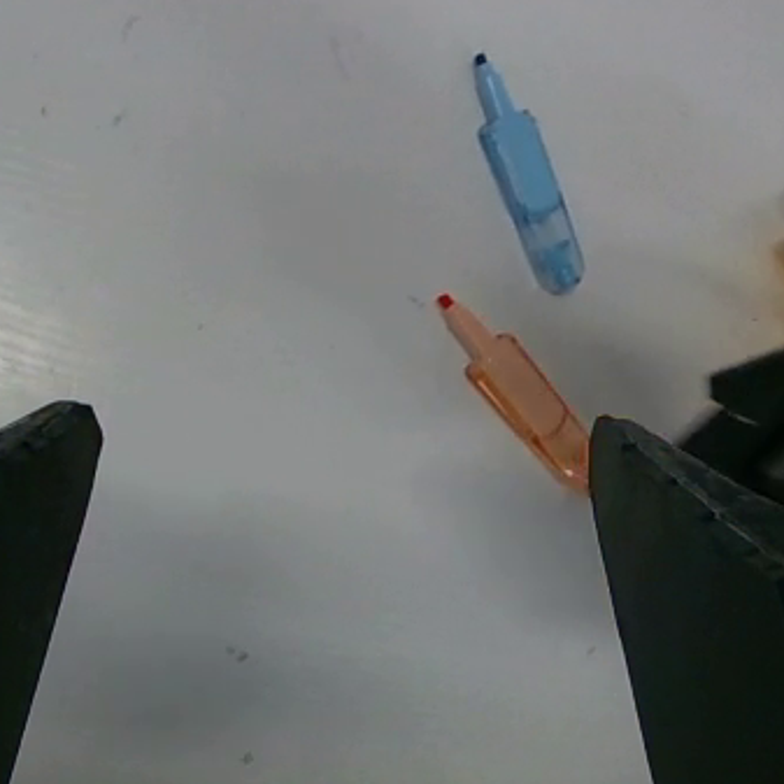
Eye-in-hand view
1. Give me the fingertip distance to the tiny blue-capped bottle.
11.3 inches, roughly.
